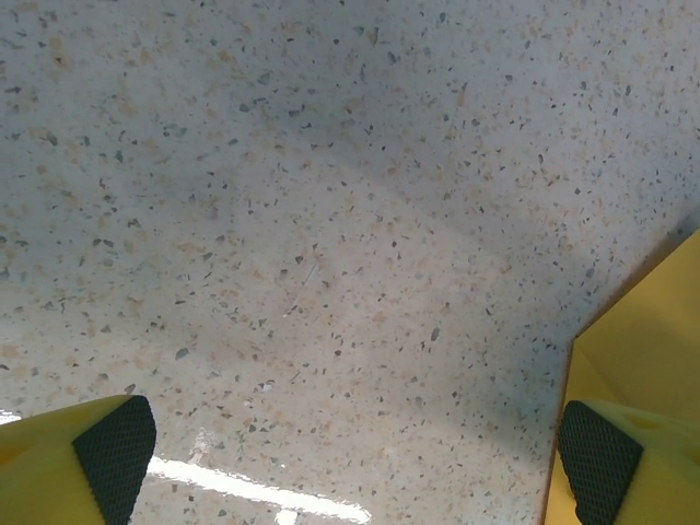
pixel (41, 407) observed depth (metres) ... 0.13
front-most of pixel (602, 217), pixel (471, 78) ... pixel (471, 78)
nearer the camera, pixel (378, 106) or pixel (486, 436) ... pixel (378, 106)
point-to-point distance pixel (471, 78)–pixel (378, 106) (metres) ... 0.04
depth reading for pixel (328, 454) (metres) ... 0.16
